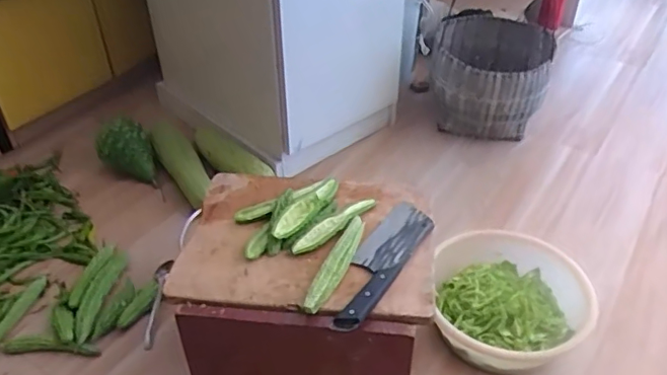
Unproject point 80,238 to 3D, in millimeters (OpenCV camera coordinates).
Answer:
(-535, 108, 1220)

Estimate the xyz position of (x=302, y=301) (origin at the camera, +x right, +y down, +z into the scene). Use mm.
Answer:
(-44, 161, 812)

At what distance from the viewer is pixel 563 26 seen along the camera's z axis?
1.999 metres

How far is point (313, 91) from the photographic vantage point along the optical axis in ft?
4.347

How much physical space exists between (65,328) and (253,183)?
41.5 centimetres

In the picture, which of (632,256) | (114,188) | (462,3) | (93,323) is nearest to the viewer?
(93,323)

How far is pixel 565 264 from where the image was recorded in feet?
3.579

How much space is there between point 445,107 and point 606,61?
27.47 inches

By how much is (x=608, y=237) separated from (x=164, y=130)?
3.440ft

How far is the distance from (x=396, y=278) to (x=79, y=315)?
1.914 feet

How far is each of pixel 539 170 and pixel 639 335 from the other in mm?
462

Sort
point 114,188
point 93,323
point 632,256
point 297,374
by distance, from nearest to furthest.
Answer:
1. point 297,374
2. point 93,323
3. point 632,256
4. point 114,188

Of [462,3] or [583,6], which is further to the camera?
[583,6]

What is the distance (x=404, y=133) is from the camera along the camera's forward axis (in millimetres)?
1535

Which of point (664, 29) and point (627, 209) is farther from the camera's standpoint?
point (664, 29)

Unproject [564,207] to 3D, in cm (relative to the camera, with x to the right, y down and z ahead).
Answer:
(51.5, 4.4, 128.7)

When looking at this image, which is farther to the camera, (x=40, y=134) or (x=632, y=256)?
(x=40, y=134)

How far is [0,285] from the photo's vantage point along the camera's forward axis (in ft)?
3.664

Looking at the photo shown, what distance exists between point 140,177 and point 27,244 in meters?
0.286

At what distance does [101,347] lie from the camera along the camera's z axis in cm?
100.9

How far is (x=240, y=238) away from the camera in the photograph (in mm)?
913

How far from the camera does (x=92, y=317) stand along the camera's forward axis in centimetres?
102.1

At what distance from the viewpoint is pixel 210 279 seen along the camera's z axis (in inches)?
33.37
